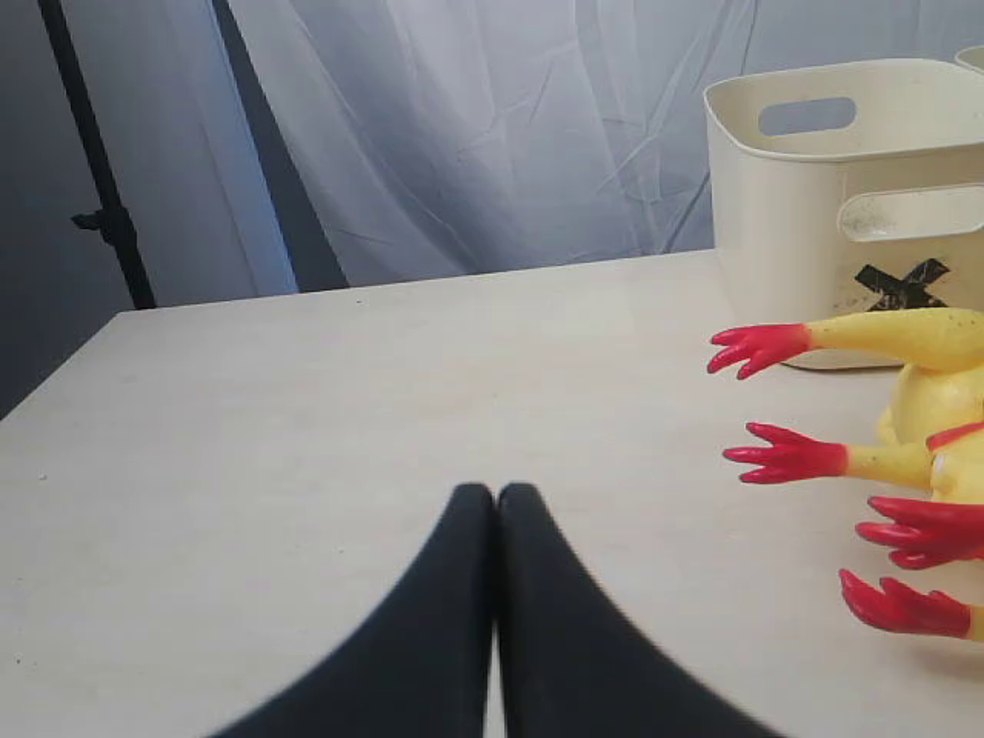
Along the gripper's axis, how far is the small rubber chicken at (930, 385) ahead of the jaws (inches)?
Approx. 8.5 inches

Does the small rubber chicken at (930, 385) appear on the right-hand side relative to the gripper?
Yes

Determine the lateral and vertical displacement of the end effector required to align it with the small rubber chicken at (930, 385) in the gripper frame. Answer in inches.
7.8 inches right / 2.8 inches down

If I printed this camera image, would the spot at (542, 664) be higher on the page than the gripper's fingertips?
No

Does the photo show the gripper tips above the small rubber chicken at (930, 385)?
No

